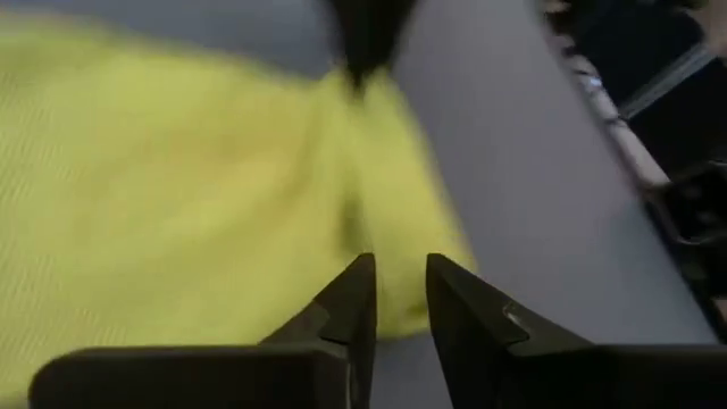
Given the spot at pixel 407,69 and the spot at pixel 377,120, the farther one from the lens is the spot at pixel 407,69.
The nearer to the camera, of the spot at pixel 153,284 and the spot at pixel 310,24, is the spot at pixel 153,284.
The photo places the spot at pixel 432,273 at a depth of 9.5 centimeters.
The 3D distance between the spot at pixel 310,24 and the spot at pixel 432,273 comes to 19.8 centimeters.
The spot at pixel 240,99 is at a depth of 18.3 centimeters.
